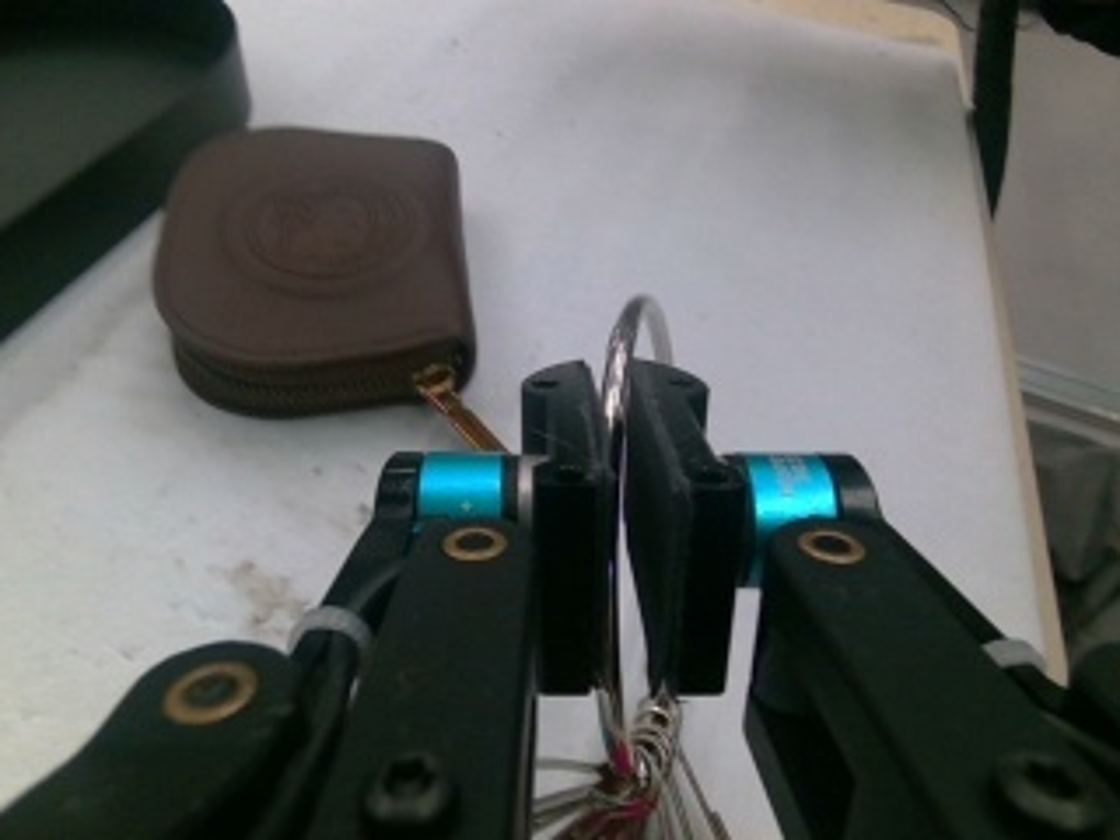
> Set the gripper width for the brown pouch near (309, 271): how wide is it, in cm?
Best guess: 8.3 centimeters.
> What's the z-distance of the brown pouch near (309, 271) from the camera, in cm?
The brown pouch near (309, 271) sits about 20.4 centimeters away.
